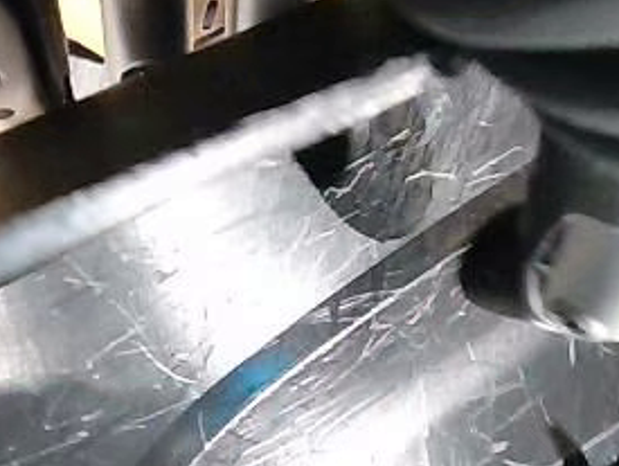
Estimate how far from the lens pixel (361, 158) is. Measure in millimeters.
117 mm.
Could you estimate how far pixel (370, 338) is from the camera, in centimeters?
It's about 14.7 cm away.
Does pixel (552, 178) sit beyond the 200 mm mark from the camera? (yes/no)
No.
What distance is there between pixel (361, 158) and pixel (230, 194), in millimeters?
Approximately 24 mm.
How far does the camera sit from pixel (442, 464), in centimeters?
Depth: 18.0 cm.
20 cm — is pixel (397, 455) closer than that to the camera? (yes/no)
Yes.
